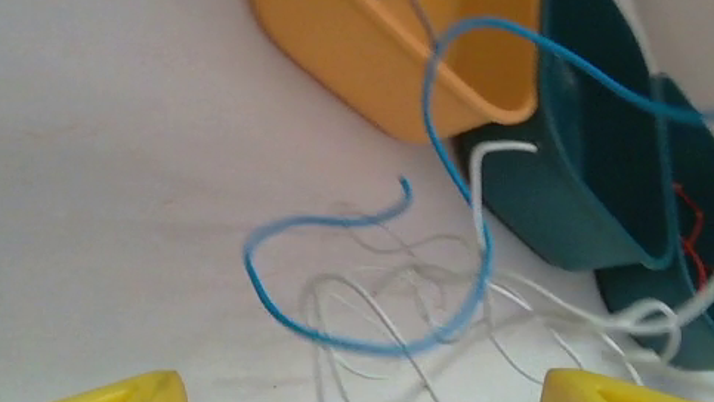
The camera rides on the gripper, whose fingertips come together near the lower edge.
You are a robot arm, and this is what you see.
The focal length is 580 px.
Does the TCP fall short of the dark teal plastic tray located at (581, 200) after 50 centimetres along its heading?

No.

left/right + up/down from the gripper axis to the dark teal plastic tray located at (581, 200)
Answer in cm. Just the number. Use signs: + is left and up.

[-11.9, -7.0]

